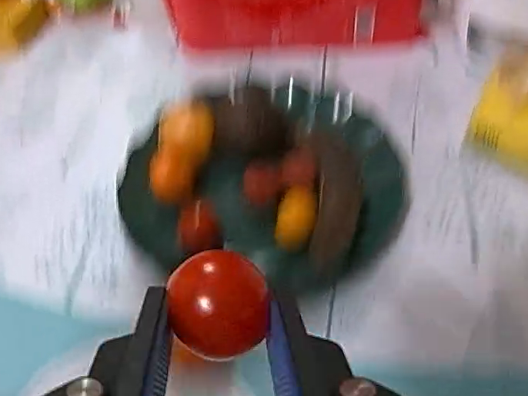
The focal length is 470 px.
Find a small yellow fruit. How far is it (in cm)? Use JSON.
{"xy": [299, 205], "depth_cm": 35.4}
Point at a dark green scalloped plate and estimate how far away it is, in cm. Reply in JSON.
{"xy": [149, 223], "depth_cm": 38.9}
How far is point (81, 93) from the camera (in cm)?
54.3
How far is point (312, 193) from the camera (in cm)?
36.7
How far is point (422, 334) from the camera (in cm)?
30.6
